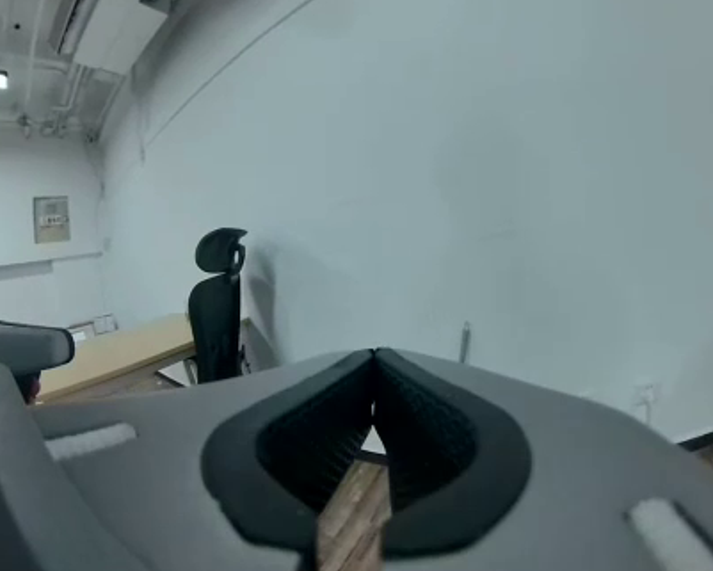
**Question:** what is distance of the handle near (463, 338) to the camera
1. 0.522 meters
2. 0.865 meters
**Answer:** 2. 0.865 meters

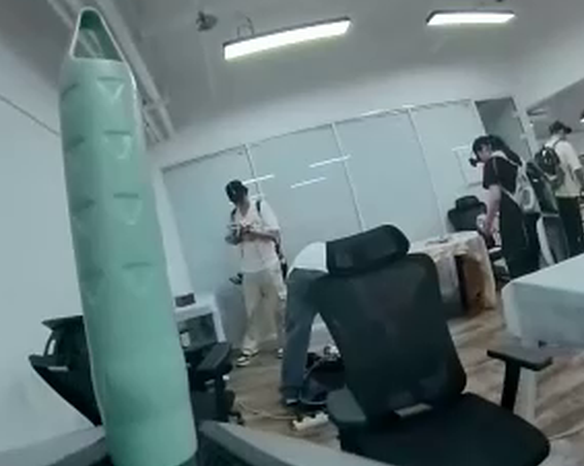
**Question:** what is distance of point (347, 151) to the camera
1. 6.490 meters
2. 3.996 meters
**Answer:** 2. 3.996 meters

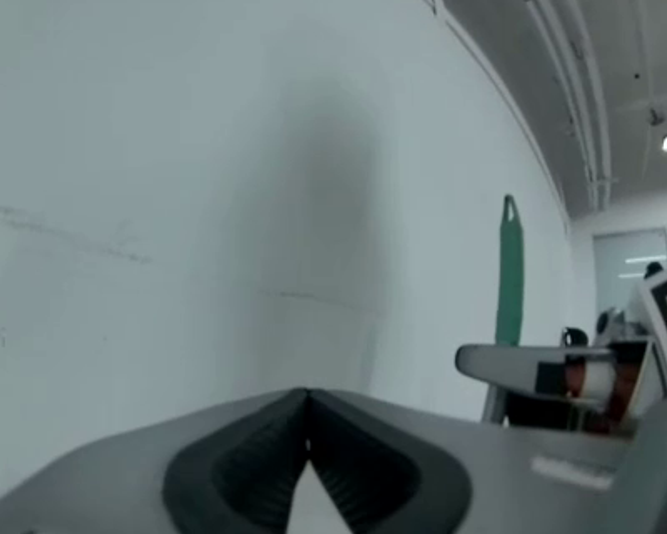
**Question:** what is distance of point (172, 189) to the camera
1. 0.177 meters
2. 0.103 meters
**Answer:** 1. 0.177 meters

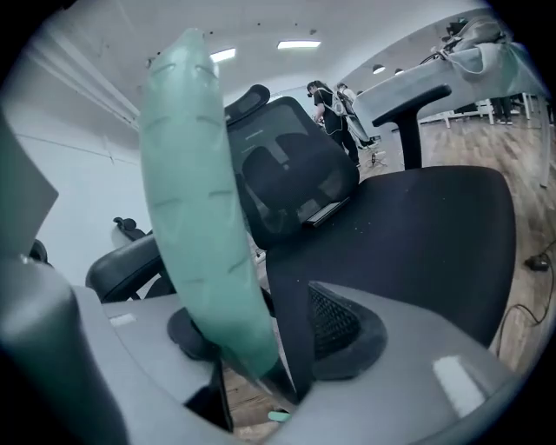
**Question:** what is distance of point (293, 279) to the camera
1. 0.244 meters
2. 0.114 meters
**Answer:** 1. 0.244 meters

